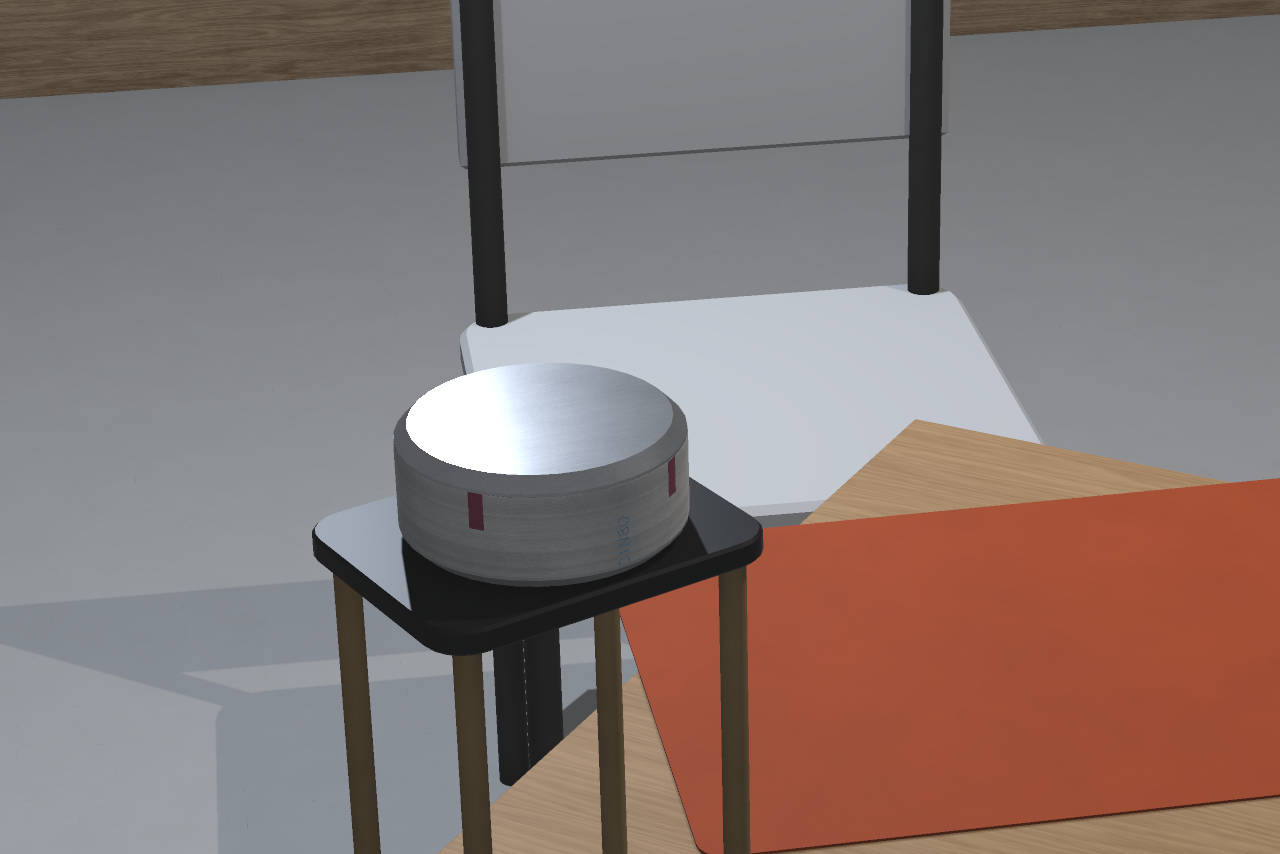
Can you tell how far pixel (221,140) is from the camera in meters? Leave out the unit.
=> 4.54
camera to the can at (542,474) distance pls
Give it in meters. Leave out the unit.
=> 0.88
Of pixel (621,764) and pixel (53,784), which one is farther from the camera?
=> pixel (53,784)
